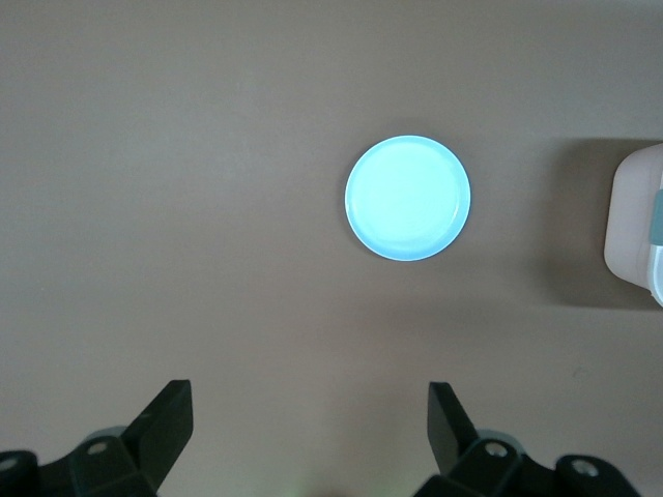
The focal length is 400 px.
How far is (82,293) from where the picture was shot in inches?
26.03

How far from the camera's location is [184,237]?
2.104 feet

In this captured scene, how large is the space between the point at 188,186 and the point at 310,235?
0.679 feet

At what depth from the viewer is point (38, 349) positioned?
2.223 feet

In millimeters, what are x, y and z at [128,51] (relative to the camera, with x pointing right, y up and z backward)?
(-313, 307, -605)

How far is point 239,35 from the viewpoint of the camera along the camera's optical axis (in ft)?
1.952

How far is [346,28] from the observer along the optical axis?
0.587 meters

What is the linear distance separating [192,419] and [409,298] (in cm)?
51.0

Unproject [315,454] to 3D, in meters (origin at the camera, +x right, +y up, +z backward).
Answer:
(-0.033, -0.345, -0.684)

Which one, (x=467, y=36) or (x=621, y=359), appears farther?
(x=621, y=359)

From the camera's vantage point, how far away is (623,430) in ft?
2.149

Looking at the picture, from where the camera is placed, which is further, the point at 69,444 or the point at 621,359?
the point at 69,444

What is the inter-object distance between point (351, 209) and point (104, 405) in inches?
21.33

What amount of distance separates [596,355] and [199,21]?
2.647 ft

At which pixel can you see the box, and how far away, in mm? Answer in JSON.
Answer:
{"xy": [634, 238], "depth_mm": 524}

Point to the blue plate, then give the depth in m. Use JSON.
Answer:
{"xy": [407, 198], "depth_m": 0.612}

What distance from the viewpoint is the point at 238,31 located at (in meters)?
0.594

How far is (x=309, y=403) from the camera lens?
67.1 cm

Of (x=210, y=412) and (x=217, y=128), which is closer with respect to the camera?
(x=217, y=128)
